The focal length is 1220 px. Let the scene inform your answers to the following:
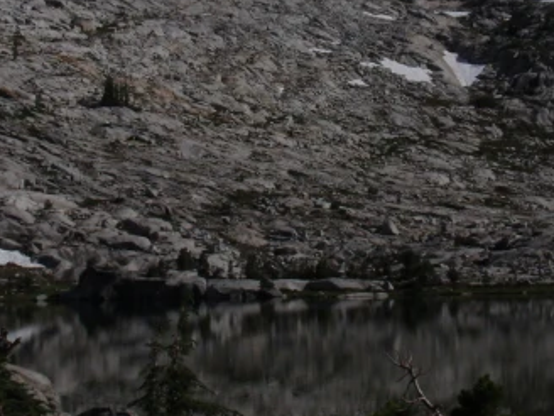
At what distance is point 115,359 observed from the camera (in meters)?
55.0

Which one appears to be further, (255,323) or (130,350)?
(255,323)

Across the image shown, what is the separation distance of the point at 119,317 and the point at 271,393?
30.1 metres

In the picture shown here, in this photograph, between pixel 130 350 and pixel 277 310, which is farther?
pixel 277 310

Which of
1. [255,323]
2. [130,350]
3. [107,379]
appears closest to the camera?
[107,379]

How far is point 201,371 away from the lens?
5086 centimetres

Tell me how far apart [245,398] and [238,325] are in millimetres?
24708

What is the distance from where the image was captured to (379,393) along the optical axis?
4540 centimetres

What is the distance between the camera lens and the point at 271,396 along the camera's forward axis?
45287 millimetres

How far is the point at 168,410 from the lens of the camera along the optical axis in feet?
76.4

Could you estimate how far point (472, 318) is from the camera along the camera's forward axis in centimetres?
7037

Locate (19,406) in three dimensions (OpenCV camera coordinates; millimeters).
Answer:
(-4643, 3562, 22578)

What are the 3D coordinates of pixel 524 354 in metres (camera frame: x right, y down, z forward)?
(11.01, 6.47, 54.86)

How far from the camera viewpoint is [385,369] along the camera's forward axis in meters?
51.5

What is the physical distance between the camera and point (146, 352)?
57742 millimetres

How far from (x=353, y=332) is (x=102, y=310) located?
20.0 metres

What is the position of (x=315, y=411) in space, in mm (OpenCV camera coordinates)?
(1302, 6876, 42212)

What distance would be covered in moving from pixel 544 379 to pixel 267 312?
101ft

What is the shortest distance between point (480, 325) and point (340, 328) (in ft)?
24.9

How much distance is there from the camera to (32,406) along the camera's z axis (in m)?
22.6

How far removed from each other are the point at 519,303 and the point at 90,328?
28.0m

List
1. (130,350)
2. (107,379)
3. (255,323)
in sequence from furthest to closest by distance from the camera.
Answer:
(255,323) > (130,350) > (107,379)

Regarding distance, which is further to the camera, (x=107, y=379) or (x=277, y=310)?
(x=277, y=310)
